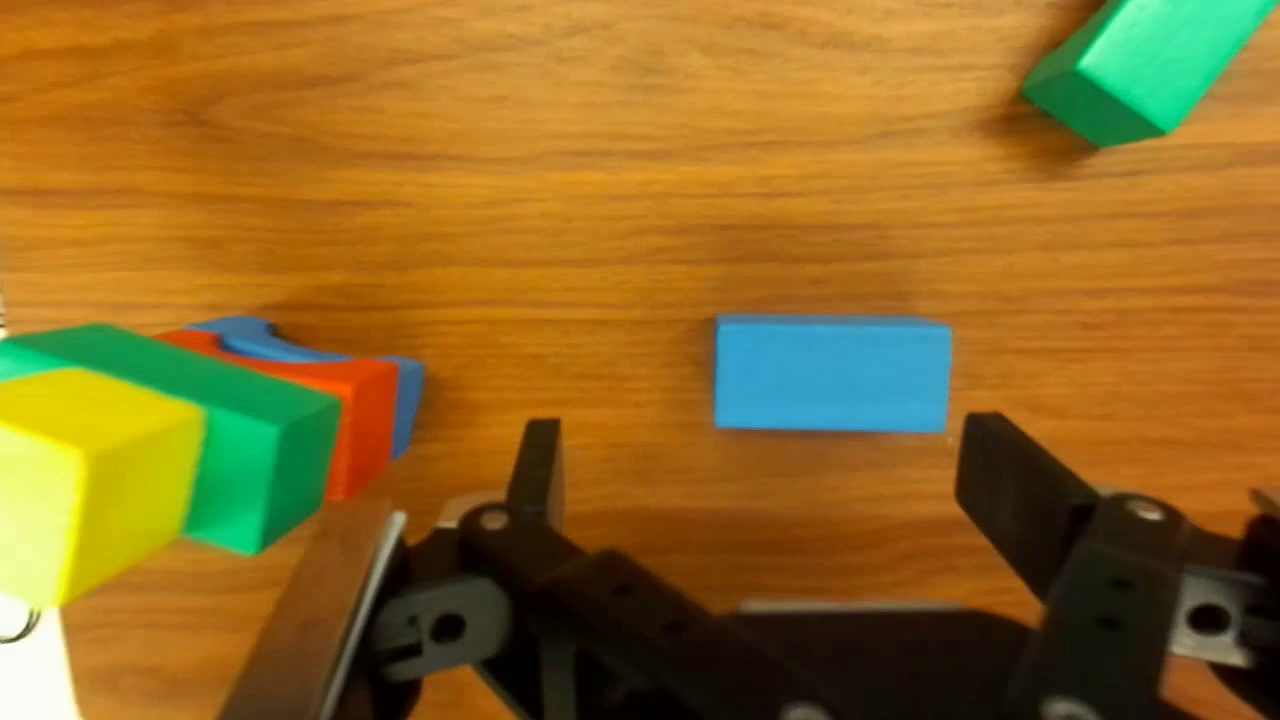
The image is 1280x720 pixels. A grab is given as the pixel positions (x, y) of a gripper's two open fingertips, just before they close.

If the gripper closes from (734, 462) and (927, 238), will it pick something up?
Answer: Yes

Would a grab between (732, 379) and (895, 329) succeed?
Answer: No

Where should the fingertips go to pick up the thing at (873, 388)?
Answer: [[810, 435], [815, 270]]

